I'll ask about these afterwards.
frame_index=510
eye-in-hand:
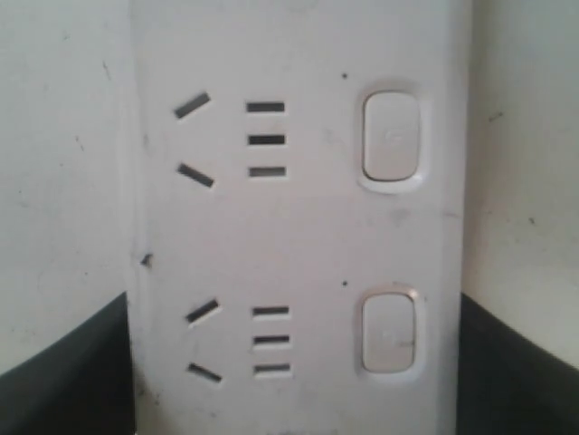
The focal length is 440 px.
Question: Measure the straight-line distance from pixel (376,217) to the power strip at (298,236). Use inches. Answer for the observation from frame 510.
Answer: 0.6 inches

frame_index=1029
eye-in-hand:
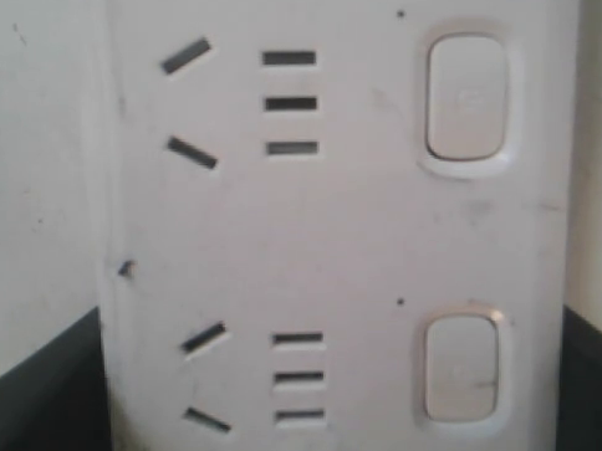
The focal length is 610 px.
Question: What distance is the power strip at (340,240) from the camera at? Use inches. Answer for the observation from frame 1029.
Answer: 3.1 inches

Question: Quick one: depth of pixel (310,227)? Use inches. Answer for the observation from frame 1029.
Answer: 3.1 inches

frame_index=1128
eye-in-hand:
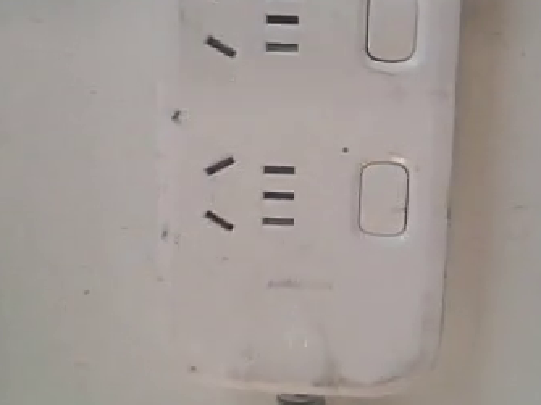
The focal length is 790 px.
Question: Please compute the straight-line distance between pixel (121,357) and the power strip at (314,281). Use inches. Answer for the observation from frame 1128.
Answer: 2.8 inches

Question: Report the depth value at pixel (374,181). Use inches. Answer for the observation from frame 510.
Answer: 3.2 inches

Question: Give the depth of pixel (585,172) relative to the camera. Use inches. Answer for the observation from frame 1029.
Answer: 4.3 inches

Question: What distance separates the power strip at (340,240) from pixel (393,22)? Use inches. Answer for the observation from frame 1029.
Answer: 1.1 inches

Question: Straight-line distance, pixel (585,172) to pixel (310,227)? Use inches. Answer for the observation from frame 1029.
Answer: 2.4 inches

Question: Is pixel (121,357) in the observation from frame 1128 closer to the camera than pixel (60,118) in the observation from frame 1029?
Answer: No

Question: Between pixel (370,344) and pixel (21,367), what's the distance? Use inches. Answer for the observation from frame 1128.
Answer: 4.1 inches

